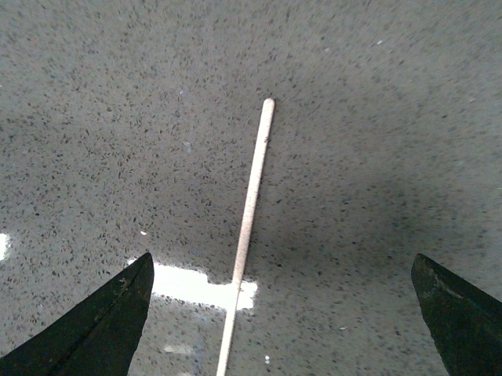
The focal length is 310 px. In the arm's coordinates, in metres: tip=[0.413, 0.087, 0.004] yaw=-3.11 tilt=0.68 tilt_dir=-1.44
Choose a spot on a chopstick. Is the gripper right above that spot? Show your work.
Chopstick: at (249, 220)
Spot straight below the gripper: (274, 250)
Offset right in the image ~ -0.015 m
Offset up in the image ~ 0.018 m
Image right, in the arm's axes = (cos(yaw), sin(yaw)) = (cos(-3.11), sin(-3.11)) = (-1.000, -0.032)
Image up, in the arm's axes = (-sin(yaw), cos(yaw)) = (0.032, -1.000)
Move = offset right * image right + offset up * image up = -0.015 * (-1.000, -0.032) + 0.018 * (0.032, -1.000) = (0.016, -0.018) m
New position = tip + move = (0.413, 0.087) + (0.016, -0.018) = (0.429, 0.069) m
Distance to move = sqrt(0.016**2 + (-0.018)**2) = 0.024 m
Lined up (within 0.02 m)? 0.024 >= 0.02, so no
